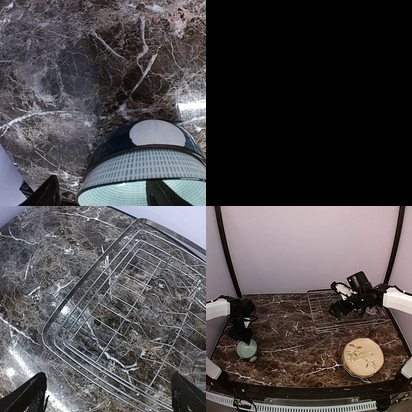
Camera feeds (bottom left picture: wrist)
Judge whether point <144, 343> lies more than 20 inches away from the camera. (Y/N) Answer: N.
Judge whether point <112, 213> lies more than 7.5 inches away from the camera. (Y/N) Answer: Y.
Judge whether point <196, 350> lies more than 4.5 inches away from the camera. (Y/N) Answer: Y.
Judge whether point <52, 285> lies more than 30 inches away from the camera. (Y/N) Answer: N.
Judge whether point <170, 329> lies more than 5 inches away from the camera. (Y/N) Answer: Y.
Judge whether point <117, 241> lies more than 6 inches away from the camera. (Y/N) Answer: Y.
